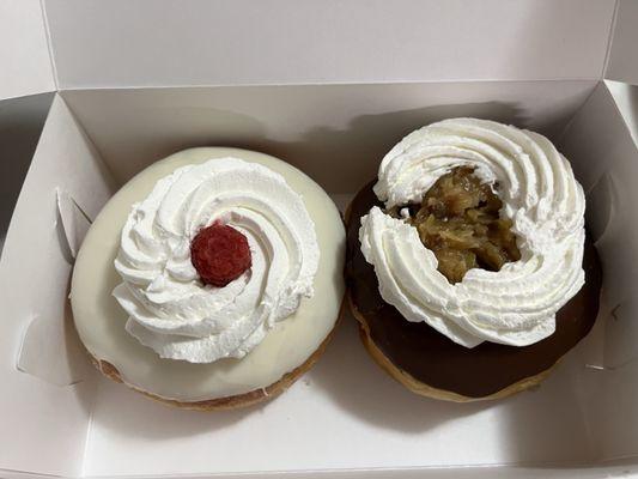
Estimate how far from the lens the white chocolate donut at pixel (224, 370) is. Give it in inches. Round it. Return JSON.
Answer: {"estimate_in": 14}
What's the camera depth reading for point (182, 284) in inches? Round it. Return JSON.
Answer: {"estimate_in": 14}
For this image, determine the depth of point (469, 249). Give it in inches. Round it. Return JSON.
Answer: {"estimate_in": 14}
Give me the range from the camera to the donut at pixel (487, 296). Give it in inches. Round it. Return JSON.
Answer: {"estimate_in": 14}
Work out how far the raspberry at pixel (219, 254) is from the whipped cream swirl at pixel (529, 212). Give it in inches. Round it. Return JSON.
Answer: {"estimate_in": 4}
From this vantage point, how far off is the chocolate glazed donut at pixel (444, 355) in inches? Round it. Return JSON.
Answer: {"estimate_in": 14}
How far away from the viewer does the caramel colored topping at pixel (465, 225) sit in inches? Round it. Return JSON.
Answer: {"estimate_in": 14}
